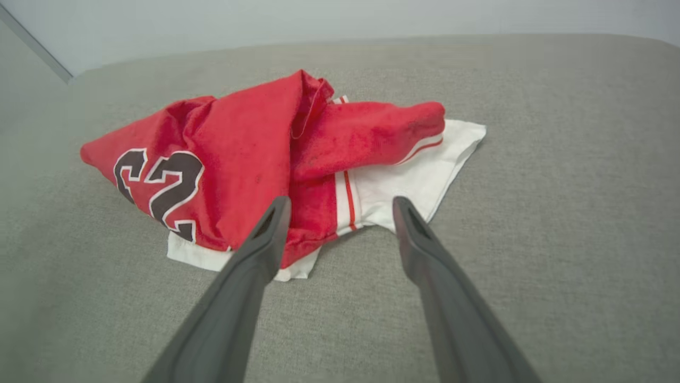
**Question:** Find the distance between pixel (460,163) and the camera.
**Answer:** About 9 inches.

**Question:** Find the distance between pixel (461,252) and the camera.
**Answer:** About 7 inches.

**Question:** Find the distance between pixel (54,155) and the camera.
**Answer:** About 13 inches.

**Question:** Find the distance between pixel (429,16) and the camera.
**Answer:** About 19 inches.

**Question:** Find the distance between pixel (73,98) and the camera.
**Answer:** About 17 inches.

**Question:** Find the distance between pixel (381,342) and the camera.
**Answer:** About 6 inches.

